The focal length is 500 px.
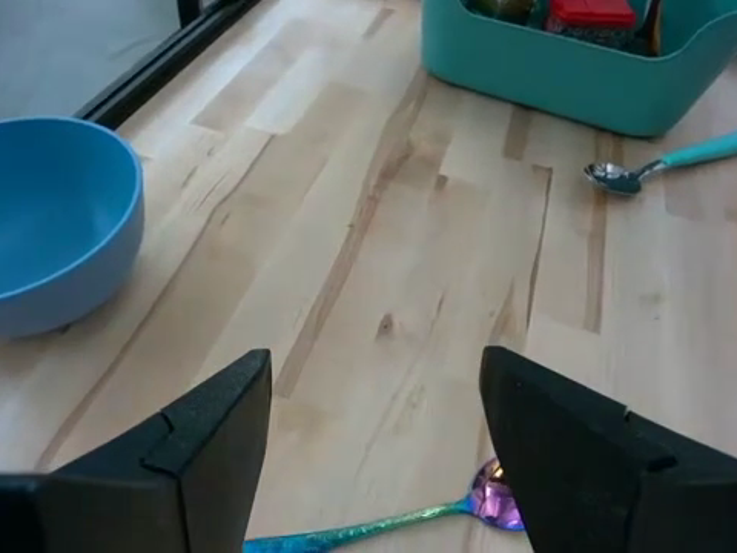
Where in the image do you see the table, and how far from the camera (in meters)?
(375, 447), 0.256 meters

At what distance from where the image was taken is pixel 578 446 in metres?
0.07

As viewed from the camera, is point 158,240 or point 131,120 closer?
point 158,240

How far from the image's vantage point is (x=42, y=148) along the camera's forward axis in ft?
1.00

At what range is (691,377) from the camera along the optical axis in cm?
30.3

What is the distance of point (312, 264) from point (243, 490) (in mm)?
254

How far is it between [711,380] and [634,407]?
56mm

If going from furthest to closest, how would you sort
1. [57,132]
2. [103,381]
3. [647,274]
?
[647,274]
[57,132]
[103,381]

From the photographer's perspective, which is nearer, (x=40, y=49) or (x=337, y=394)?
(x=337, y=394)

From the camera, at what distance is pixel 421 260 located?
13.48 inches

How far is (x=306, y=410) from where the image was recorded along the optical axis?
0.27m

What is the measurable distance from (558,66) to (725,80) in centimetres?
23.0

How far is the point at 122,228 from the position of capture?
0.816ft

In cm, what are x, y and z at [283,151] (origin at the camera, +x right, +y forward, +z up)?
(-7.1, 40.9, 10.4)

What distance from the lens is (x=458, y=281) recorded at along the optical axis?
333 millimetres

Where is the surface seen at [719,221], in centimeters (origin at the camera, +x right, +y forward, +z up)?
(26.4, 39.2, 4.1)

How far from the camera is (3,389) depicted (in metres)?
0.26

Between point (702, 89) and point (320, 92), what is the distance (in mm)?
318
